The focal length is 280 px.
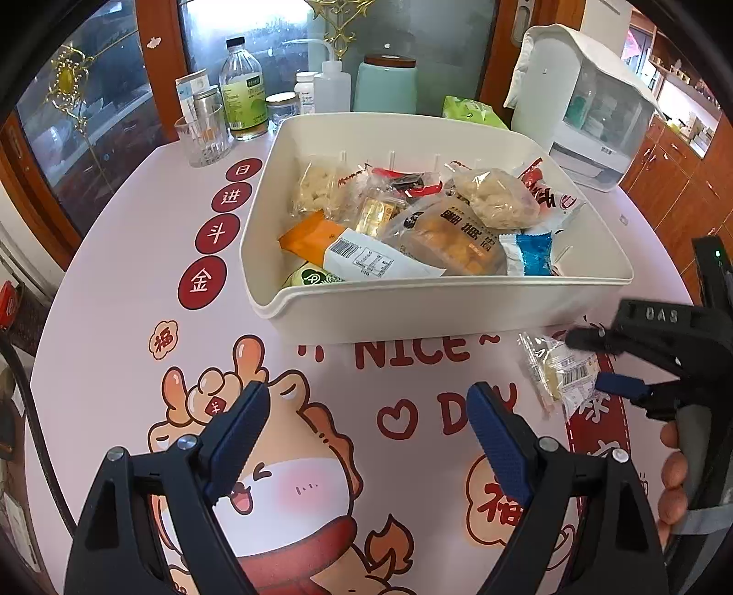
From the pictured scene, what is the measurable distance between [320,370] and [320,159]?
0.250 m

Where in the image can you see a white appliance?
(591, 105)

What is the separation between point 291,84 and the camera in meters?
0.396

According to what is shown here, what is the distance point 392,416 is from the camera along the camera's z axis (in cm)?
19.2

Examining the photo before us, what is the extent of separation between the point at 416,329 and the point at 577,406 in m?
0.142

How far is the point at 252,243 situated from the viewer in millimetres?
167

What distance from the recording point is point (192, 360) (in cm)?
20.4

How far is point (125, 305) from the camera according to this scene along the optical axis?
227 millimetres

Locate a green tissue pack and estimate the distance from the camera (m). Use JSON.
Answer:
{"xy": [472, 112], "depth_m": 0.350}

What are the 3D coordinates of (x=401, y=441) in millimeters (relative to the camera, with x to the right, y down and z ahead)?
(26, 93, 183)

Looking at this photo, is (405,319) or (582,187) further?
(582,187)

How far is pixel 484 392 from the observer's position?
0.101 metres

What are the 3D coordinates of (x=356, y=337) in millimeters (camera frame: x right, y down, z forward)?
(-6, 20, 206)

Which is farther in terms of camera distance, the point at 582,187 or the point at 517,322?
the point at 582,187

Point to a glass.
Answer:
(204, 137)

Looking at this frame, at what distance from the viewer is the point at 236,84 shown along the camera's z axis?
1.000 ft

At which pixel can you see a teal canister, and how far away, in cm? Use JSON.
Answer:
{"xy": [385, 85], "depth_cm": 34.0}

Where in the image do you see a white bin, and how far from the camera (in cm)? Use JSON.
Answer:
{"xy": [440, 286], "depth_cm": 14.6}

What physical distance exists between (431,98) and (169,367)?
2.114 ft

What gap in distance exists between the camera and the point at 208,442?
70 millimetres

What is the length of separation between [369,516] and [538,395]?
167 mm
